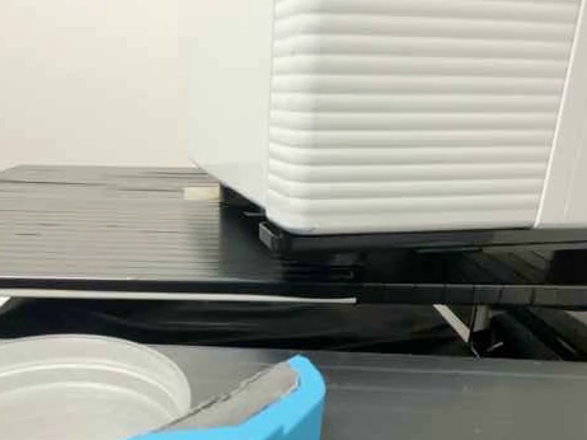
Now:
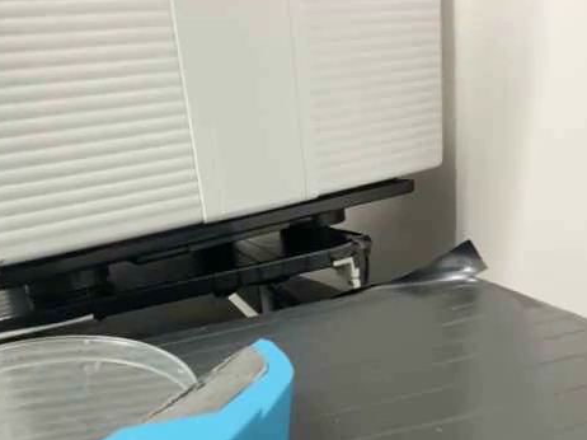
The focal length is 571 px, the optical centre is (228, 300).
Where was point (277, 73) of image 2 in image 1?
out of view
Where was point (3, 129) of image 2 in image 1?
[354, 111]
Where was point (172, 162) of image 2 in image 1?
[516, 178]
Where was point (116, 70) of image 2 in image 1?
[493, 65]
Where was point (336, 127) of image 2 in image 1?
out of view
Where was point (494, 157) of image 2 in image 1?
out of view
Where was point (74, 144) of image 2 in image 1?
[420, 140]
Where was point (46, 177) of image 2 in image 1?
[378, 171]
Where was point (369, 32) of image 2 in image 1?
out of view
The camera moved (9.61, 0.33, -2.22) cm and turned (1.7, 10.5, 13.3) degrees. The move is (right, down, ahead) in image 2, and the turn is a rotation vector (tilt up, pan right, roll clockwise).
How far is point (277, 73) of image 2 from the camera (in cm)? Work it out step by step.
In image 1: out of view, so can't triangulate
Depth ≈ 30.4 cm
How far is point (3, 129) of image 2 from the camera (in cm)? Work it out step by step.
In image 1: (354, 111)
Lens distortion: small
With the camera's turn undone = (354, 111) rotated by (-1.7, -10.5, -13.3) degrees = (204, 121)
Disparity in x = 204 - 3 = 201 px
Pixels from centre = 204 - 228 = -24 px
Depth = (focal length * move right - pixels from centre * move ahead) / disparity = (571 * 9.61 - (-24) * (-2.22)) / 201 = (5487.31 - 53.28) / 201 = 5434.03 / 201 = 27.0 cm
